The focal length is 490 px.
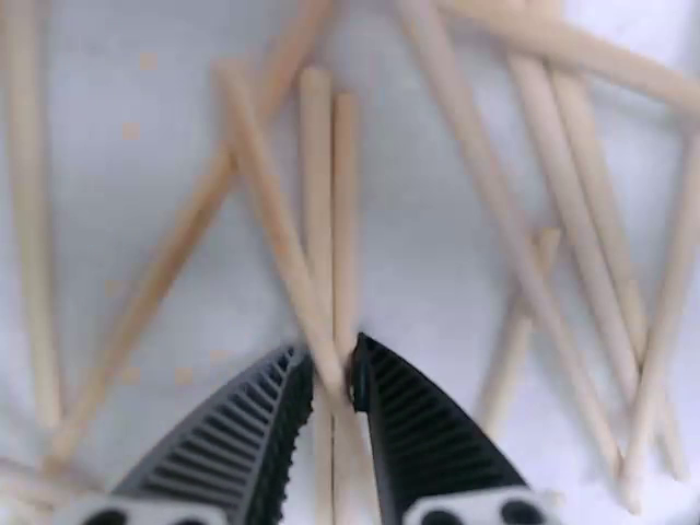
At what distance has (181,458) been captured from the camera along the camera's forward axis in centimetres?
8.7

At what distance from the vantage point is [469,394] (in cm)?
13.9

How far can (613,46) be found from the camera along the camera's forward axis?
3.79 inches

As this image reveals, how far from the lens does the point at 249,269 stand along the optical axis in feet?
0.366

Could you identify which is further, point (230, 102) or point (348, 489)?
point (348, 489)

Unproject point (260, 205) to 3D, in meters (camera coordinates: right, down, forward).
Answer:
(-0.019, -0.012, 0.104)

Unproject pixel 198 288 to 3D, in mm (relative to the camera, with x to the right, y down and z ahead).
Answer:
(-34, 6, 112)

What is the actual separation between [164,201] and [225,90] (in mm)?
26

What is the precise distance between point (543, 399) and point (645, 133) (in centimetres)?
7.7

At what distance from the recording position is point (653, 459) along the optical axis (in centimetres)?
16.4

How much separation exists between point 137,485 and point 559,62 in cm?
10.8

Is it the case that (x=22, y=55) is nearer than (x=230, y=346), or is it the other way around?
(x=22, y=55)

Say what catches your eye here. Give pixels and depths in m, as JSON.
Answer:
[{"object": "table", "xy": [108, 164], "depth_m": 0.097}]

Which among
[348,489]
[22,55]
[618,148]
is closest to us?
[22,55]

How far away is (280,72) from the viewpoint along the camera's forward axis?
9.2cm

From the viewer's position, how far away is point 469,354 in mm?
132

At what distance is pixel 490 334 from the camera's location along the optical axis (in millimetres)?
129

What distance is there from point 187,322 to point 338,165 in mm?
51
